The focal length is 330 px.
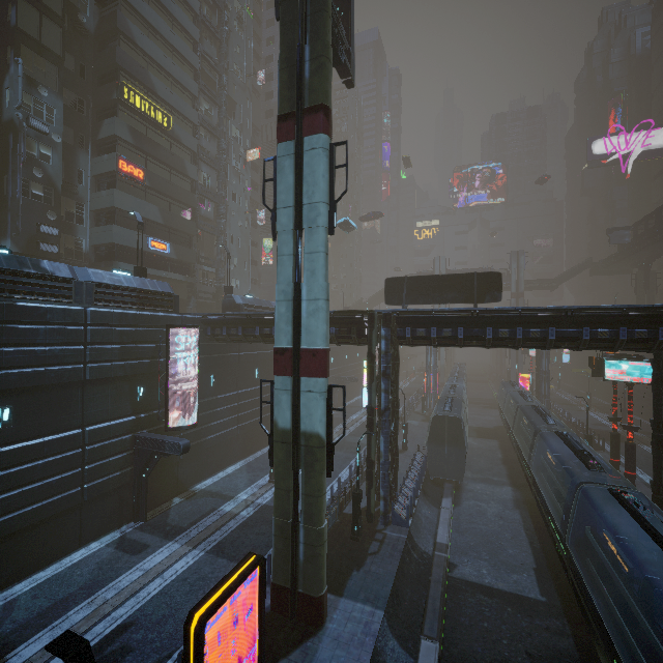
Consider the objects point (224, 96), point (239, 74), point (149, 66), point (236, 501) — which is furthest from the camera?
point (239, 74)

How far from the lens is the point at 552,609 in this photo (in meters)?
14.4

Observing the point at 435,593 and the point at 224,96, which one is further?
the point at 224,96

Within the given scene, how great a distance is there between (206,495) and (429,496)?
50.3 feet

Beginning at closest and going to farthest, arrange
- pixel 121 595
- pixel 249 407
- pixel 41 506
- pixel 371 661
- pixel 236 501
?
pixel 371 661 < pixel 121 595 < pixel 41 506 < pixel 236 501 < pixel 249 407

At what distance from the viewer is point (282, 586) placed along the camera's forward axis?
1253 cm

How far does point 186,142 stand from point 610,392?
7056 cm

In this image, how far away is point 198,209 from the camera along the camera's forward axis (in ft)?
122

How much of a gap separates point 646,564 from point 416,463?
51.7ft

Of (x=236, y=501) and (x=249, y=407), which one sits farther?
(x=249, y=407)

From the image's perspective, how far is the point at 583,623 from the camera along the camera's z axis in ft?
45.0

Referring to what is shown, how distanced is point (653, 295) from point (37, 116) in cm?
7631

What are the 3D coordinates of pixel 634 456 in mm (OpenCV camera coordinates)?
(19510, 8037, 21344)

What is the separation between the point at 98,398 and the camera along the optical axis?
17.2 meters

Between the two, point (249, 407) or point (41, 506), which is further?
point (249, 407)

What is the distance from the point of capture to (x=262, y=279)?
54.1m

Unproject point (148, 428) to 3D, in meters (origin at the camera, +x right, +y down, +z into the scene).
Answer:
(-10.97, 5.81, 19.89)

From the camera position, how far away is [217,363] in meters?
25.1

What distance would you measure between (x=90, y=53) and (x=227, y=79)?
16754 millimetres

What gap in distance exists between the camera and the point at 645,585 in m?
9.13

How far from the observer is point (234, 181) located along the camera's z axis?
46.2 metres

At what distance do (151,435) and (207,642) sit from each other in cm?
1042

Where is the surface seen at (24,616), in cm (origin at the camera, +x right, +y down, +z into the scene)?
(-1154, 1072, 1245)
